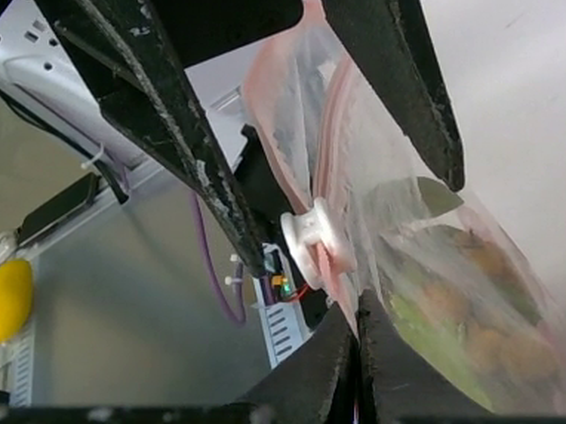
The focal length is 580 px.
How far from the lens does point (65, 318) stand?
76.6 cm

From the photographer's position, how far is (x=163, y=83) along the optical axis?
5.39 inches

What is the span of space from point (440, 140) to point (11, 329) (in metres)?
0.666

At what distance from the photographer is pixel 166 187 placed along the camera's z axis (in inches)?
31.24

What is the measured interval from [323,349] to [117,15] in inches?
3.30

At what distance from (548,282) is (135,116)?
386mm

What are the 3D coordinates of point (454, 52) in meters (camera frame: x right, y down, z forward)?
(0.193, -0.180, 0.651)

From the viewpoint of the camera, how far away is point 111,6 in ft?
0.434

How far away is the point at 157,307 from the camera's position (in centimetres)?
68.2

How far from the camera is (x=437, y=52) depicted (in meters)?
0.666

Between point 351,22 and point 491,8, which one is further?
point 491,8

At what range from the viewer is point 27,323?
73.2cm

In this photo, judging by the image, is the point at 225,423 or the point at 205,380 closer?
the point at 225,423

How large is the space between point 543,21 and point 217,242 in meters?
0.432

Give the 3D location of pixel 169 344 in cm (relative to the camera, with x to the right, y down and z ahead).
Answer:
(-12.3, 14.5, 64.3)

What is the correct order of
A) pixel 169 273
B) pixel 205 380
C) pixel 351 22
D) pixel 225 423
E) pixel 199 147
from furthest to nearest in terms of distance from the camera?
pixel 169 273
pixel 205 380
pixel 351 22
pixel 199 147
pixel 225 423

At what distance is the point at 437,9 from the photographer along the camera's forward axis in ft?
2.314

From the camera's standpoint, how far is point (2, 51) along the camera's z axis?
0.481 m

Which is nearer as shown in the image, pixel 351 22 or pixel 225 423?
pixel 225 423

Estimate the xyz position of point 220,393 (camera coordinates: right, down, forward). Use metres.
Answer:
(-0.062, 0.180, 0.573)

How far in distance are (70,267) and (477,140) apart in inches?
22.00

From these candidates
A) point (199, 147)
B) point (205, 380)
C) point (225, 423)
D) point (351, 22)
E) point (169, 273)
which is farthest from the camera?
point (169, 273)

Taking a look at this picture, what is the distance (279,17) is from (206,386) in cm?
46.5
